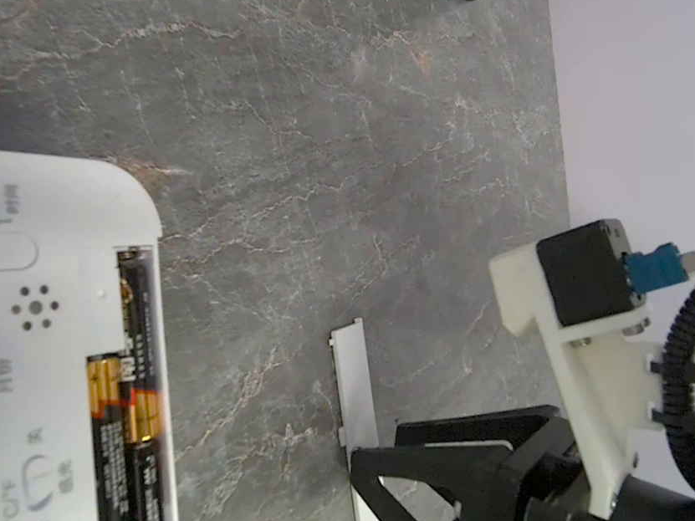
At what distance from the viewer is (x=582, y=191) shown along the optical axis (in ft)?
2.086

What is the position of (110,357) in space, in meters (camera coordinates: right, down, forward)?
(-0.059, 0.022, 0.139)

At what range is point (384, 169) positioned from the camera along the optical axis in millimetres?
328

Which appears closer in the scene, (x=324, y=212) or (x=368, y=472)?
(x=368, y=472)

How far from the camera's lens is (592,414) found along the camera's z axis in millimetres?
194

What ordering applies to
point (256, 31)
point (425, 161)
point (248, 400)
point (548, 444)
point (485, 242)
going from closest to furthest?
point (548, 444)
point (248, 400)
point (256, 31)
point (425, 161)
point (485, 242)

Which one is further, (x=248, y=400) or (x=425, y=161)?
(x=425, y=161)

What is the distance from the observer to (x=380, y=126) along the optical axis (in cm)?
32.8

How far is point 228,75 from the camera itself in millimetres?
236

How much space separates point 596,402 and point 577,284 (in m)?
0.039

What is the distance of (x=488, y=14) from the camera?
1.579 ft

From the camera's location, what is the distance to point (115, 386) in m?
0.140

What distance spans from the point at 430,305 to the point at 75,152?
0.762ft

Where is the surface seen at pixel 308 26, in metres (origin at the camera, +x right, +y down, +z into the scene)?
(-0.020, -0.112, 0.284)

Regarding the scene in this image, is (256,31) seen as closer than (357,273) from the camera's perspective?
Yes

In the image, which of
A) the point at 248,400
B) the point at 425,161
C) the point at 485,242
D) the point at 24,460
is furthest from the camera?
the point at 485,242

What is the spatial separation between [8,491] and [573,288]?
0.547 feet

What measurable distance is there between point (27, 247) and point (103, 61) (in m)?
0.094

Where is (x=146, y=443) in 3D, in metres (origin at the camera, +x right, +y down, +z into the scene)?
(-0.052, 0.044, 0.145)

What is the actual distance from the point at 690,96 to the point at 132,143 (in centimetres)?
59.4

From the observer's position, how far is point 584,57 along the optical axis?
2.065 feet

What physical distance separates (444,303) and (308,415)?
0.144 m

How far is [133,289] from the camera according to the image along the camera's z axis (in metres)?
0.145
